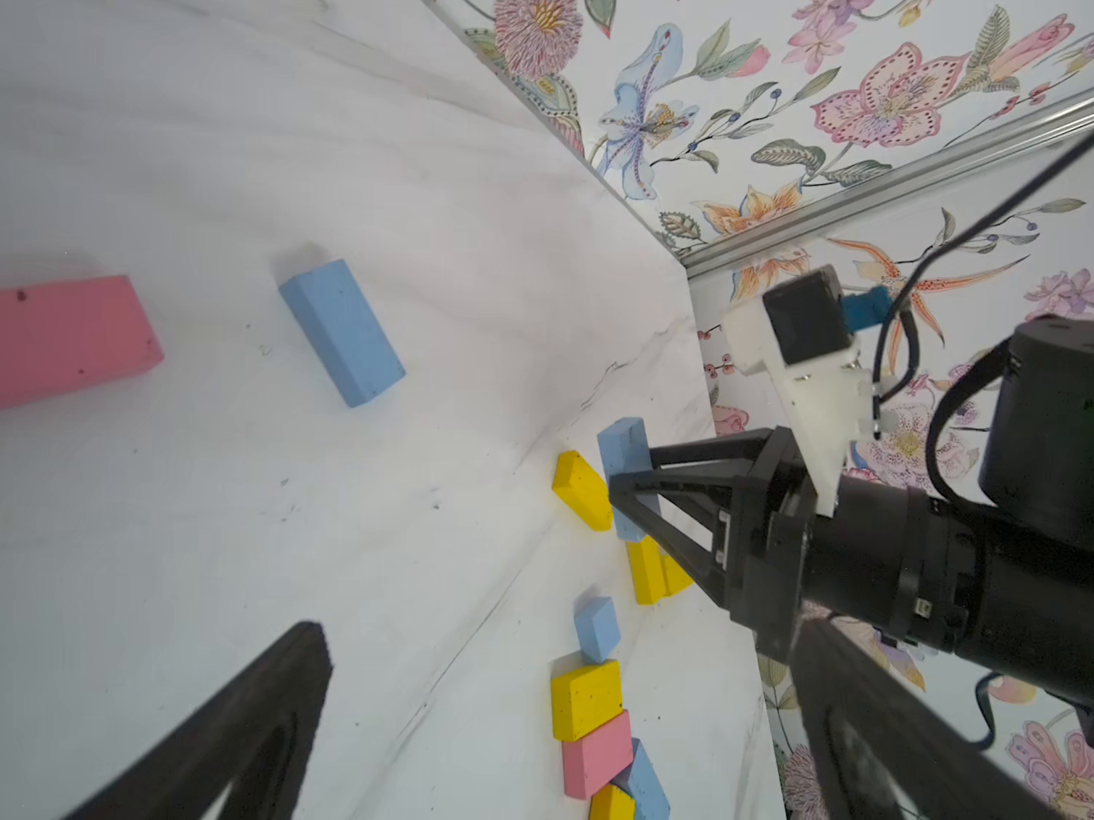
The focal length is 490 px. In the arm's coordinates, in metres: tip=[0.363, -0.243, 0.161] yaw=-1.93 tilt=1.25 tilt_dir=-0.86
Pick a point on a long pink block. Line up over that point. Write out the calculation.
Long pink block: pixel (3, 350)
Going straight down, the gripper lands at: (218, 659)
Error right in the image ~ -0.083 m
Error up in the image ~ 0.068 m
Image right, in the arm's axes = (cos(yaw), sin(yaw)) = (cos(-1.93), sin(-1.93)) = (-0.352, -0.936)
Image up, in the arm's axes = (-sin(yaw), cos(yaw)) = (0.936, -0.352)
Move = error right * image right + error up * image up = -0.083 * (-0.352, -0.936) + 0.068 * (0.936, -0.352) = (0.093, 0.054) m
New position = tip + move = (0.363, -0.243) + (0.093, 0.054) = (0.456, -0.189) m
Distance to move = sqrt(0.093**2 + 0.054**2) = 0.108 m
Lined up already (within 0.02 m)? 0.108 >= 0.02, so no
